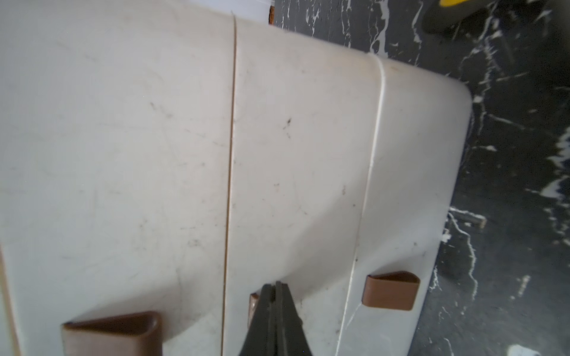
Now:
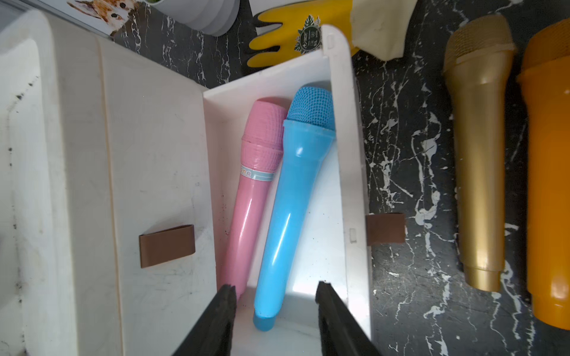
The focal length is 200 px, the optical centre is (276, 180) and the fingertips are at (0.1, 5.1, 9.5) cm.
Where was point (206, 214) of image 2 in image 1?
[207, 294]
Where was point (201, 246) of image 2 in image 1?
[191, 343]
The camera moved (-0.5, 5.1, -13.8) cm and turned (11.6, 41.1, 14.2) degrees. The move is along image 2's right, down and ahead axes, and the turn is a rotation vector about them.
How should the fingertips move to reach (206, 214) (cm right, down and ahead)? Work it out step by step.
In image 1: (207, 294)
Lens distortion: small
With the camera's turn undone = (207, 294) rotated by (-11.6, -41.1, -14.2) degrees = (-38, 564)
Shift in y = 564 - 214 = 350 px
Pixels from centre = 564 - 180 = 384 px
Depth = (focal length * move down - pixels from centre * move ahead) / shift = (200 * 5.1 - 384 * (-13.8)) / 350 = (1020 - (-5299.2)) / 350 = 6319.2 / 350 = 18.1 cm
Right of the camera ~ -6.4 cm
Down from the camera ~ 2.9 cm
From the fingertips = (right, down, depth) - fingertips = (-6.4, 2.9, 18.1) - (0.1, 5.1, 9.5) = (-6.5, -2.2, 8.6) cm
Between the fingers? no
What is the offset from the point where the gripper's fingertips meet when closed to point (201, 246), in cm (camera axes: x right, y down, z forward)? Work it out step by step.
In image 1: (191, 343)
Lens distortion: small
With the camera's turn undone = (191, 343) rotated by (-11.6, -41.1, -14.2) degrees = (-97, 776)
Shift in y = 776 - 246 = 530 px
Pixels from centre = 776 - 180 = 596 px
Depth = (focal length * move down - pixels from centre * move ahead) / shift = (200 * 5.1 - 596 * (-13.8)) / 530 = (1020 - (-8224.8)) / 530 = 9244.8 / 530 = 17.4 cm
Right of the camera ~ -6.5 cm
Down from the camera ~ 5.4 cm
From the fingertips = (right, down, depth) - fingertips = (-6.5, 5.4, 17.4) - (0.1, 5.1, 9.5) = (-6.6, 0.3, 7.9) cm
Between the fingers? no
